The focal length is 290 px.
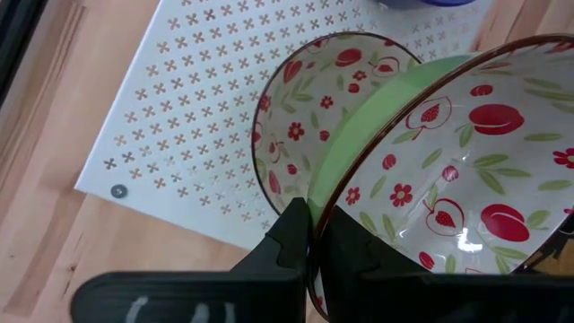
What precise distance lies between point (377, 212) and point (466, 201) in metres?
0.048

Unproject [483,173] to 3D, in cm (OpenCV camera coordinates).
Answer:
(9.4, 0.5, 13.9)

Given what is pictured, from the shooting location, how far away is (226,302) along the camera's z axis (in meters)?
0.035

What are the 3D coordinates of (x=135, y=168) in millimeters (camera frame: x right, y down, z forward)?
(-100, 3, 187)

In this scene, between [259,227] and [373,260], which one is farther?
[259,227]

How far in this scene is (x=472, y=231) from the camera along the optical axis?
0.145 m

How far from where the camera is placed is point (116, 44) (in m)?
0.289

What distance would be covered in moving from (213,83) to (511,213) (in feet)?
0.602

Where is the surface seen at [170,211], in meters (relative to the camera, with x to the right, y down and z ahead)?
(-0.081, 0.032, 0.198)

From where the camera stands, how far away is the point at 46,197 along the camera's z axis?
29.4cm

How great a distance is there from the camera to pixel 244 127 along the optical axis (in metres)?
0.202

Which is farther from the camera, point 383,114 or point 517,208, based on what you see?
point 517,208

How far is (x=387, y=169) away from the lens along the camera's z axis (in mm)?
130

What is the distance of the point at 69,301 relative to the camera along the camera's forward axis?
316mm

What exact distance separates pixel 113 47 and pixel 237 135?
19.2cm

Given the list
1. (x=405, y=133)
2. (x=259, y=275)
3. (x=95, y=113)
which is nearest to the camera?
(x=259, y=275)

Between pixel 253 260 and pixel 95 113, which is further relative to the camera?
pixel 95 113

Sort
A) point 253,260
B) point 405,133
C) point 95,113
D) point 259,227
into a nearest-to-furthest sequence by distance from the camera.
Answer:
1. point 253,260
2. point 405,133
3. point 259,227
4. point 95,113

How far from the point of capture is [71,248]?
1.012 ft

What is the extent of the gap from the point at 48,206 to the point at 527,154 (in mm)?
396

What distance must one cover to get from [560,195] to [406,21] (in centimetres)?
15.5

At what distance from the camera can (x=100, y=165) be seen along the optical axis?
0.595 ft

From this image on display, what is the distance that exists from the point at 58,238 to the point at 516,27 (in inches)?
25.36

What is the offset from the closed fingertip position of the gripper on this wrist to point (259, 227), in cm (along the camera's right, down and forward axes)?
(-3.2, 2.8, 10.7)

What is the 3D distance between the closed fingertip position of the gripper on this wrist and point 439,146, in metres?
0.070

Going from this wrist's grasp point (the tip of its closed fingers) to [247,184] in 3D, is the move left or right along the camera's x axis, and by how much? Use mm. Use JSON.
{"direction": "left", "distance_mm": 40}

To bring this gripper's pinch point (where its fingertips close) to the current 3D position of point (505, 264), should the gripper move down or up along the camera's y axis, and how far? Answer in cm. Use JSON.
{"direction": "down", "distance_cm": 3.0}
